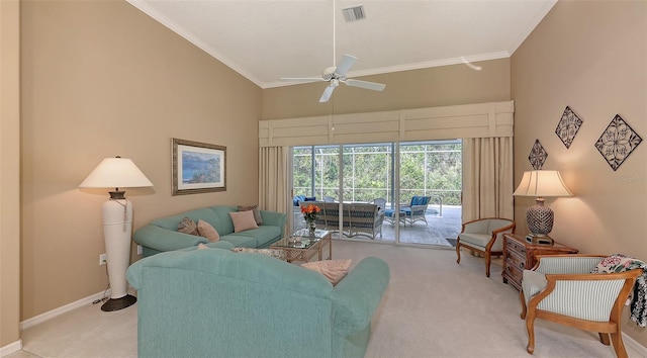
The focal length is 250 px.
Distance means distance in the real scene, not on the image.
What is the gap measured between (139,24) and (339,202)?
4.30 m

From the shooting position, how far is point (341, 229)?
17.8 feet

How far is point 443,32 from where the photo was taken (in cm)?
376

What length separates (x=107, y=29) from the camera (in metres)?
2.85

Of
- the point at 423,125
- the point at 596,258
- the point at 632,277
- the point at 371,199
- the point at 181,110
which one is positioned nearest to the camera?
the point at 632,277

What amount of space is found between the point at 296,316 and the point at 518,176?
14.7ft

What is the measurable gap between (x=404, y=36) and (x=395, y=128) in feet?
5.27

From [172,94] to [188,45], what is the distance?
908mm

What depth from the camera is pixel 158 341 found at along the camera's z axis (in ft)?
5.46

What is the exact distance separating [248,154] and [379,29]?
11.5 ft

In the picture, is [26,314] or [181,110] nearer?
[26,314]

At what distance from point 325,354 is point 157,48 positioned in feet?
13.7

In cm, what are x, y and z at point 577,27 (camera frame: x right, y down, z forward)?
(277, -164, 269)

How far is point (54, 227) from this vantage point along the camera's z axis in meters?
2.45

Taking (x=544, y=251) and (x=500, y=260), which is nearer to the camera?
(x=544, y=251)

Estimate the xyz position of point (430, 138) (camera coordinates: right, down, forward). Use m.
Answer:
(2.01, -0.77, 4.66)

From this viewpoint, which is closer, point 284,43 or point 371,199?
point 284,43

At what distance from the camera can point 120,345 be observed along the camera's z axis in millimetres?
2045

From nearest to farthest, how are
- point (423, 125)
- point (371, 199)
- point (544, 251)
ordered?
point (544, 251), point (423, 125), point (371, 199)

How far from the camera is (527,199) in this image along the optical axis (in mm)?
3857

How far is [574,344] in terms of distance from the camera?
2076mm

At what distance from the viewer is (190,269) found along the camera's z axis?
154cm

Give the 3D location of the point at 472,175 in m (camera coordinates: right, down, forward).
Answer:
(2.69, -0.06, 4.46)
